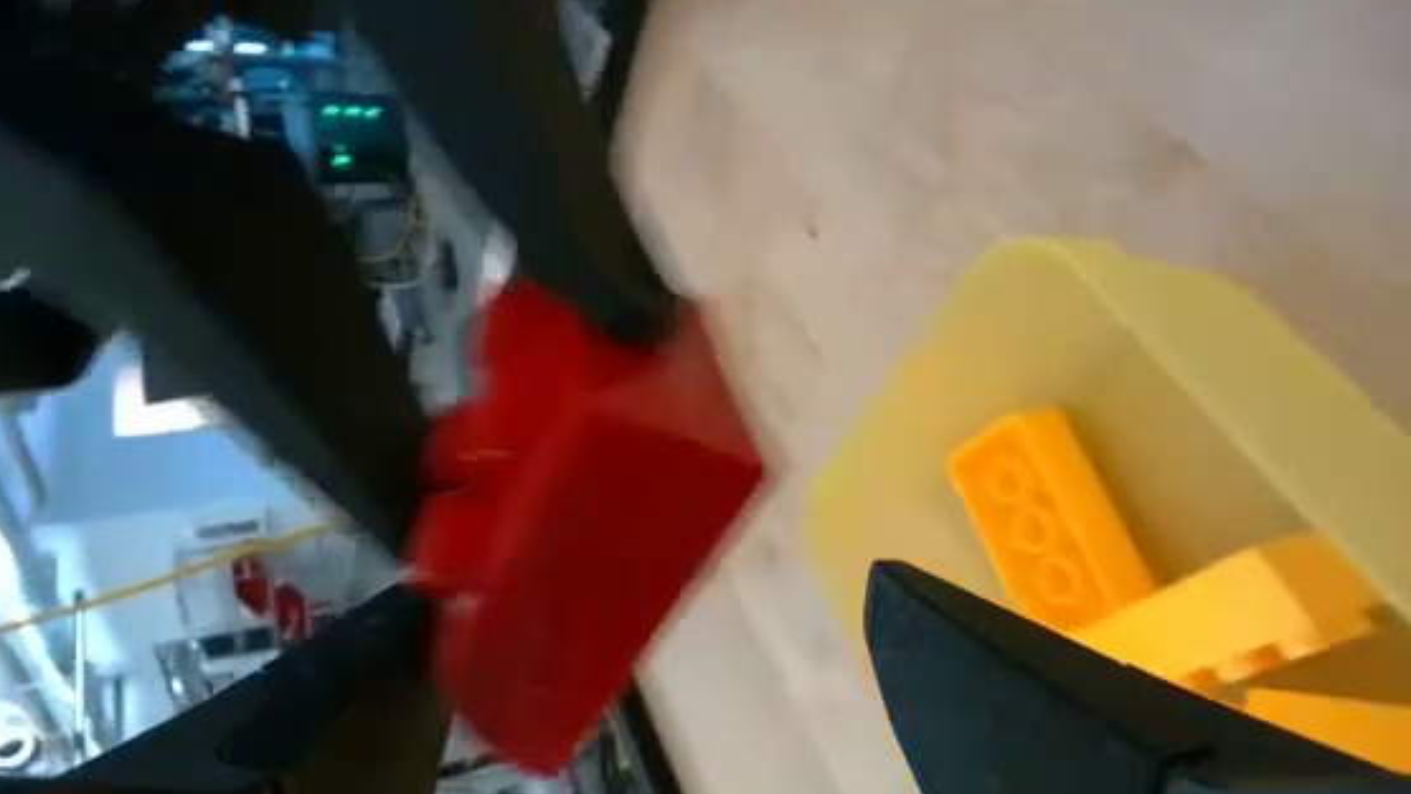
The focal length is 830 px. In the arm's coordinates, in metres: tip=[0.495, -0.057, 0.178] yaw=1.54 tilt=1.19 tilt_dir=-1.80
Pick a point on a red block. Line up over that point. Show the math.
Red block: at (595, 462)
Where the gripper would land: (1406, 490)
Error right in the image ≈ 0.030 m (measured parallel to the ground, though from here the point appears left of the landing spot)
Error up in the image ≈ 0.025 m
Image right, in the arm's axes = (cos(yaw), sin(yaw)) = (cos(1.54), sin(1.54)) = (0.031, 1.000)
Image up, in the arm's axes = (-sin(yaw), cos(yaw)) = (-1.000, 0.031)
Move = error right × image right + error up × image up = 0.030 × (0.031, 1.000) + 0.025 × (-1.000, 0.031) = (-0.024, 0.031) m
Target = tip + move = (0.495, -0.057) + (-0.024, 0.031) = (0.471, -0.026) m
Length of the move = √((-0.024)² + 0.031²) = 0.039 m
Lined up before the move (within 0.02 m)? 0.039 ≥ 0.02, so no
